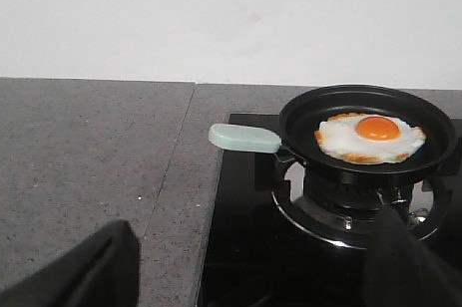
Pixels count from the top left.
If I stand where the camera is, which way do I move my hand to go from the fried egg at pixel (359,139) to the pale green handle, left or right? left
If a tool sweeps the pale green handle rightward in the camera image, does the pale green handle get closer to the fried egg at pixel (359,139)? yes
